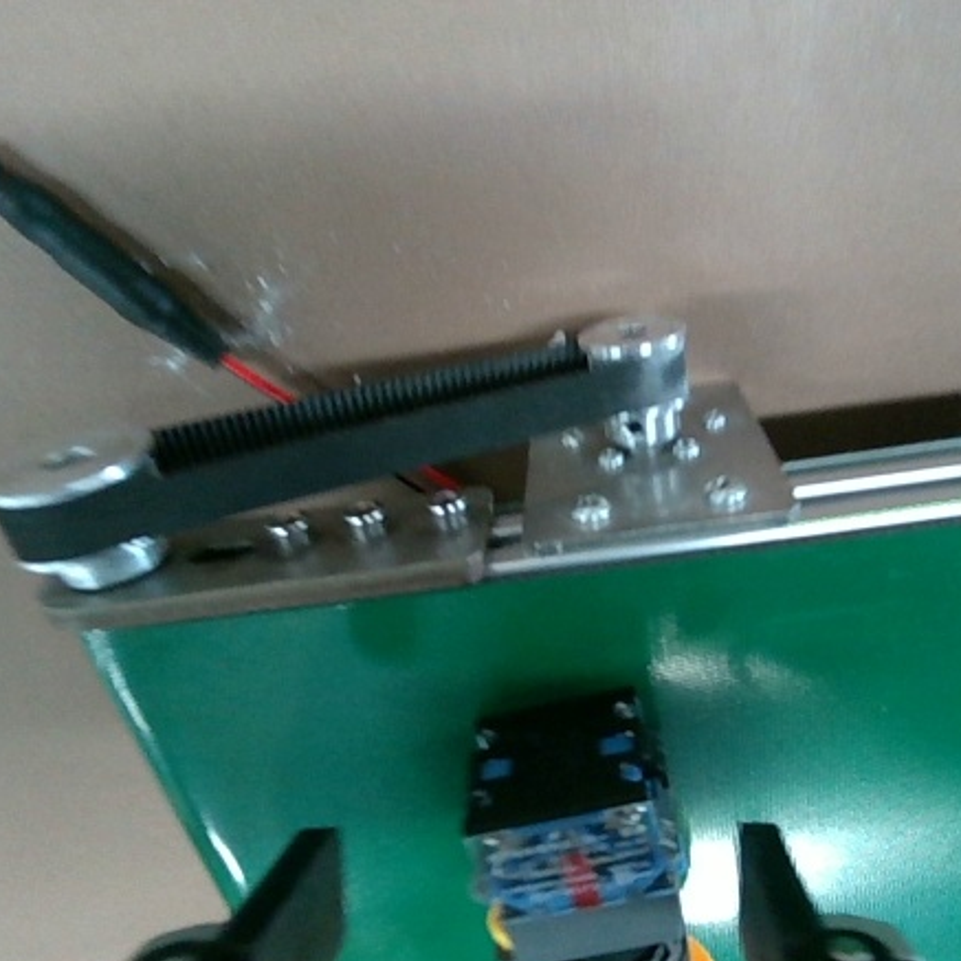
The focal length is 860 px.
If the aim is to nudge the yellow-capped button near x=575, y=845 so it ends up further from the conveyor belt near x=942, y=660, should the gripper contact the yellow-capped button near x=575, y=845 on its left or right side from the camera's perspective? right
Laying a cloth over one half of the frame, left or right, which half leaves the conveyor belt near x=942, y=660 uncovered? left
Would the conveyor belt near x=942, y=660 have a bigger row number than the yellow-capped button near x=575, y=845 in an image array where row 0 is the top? no
